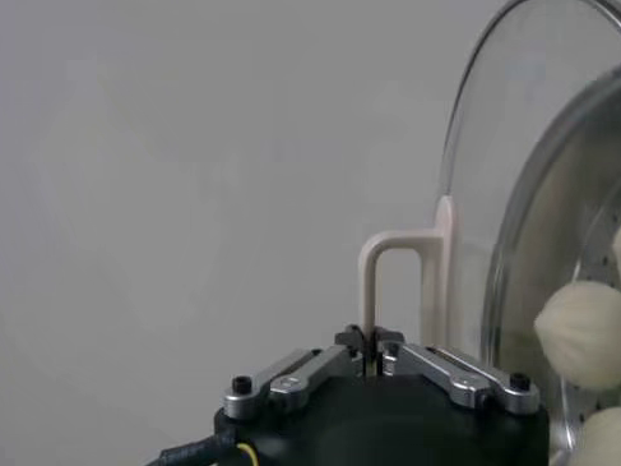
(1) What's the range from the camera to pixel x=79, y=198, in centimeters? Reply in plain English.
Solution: From the lens, pixel x=79, y=198 is about 60 cm away.
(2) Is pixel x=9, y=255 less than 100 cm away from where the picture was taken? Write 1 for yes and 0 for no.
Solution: 1
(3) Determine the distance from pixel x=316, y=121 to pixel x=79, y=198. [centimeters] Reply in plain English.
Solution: The distance of pixel x=316, y=121 from pixel x=79, y=198 is about 34 cm.
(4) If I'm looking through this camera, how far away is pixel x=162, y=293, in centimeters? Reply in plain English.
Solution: Looking through the camera, pixel x=162, y=293 is about 59 cm away.
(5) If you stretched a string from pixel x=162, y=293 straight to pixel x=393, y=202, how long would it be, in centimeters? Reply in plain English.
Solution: The real-world distance between pixel x=162, y=293 and pixel x=393, y=202 is approximately 34 cm.
